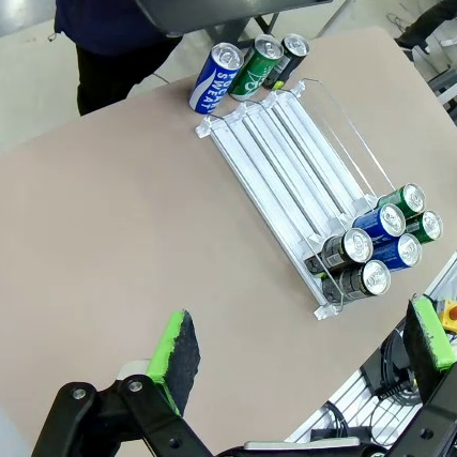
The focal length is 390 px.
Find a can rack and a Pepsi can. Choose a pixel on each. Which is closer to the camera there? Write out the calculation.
Can rack: pixel (308, 195), depth ≈ 68.2 cm
Pepsi can: pixel (401, 253), depth ≈ 55.7 cm
Comparison: 55.7 < 68.2
Closer: Pepsi can
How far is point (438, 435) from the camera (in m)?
0.073
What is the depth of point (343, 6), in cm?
136.9
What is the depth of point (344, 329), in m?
0.635
